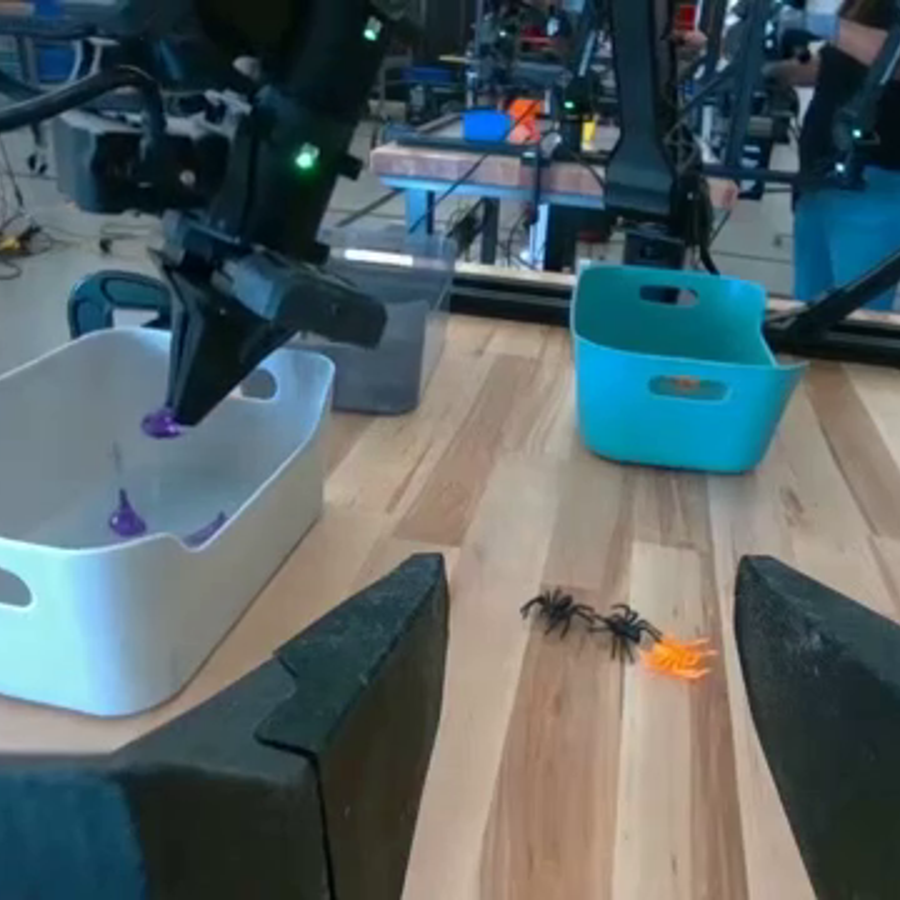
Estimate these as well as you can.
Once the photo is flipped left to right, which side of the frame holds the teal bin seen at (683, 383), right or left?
left
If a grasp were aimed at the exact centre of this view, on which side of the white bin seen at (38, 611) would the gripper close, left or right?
right
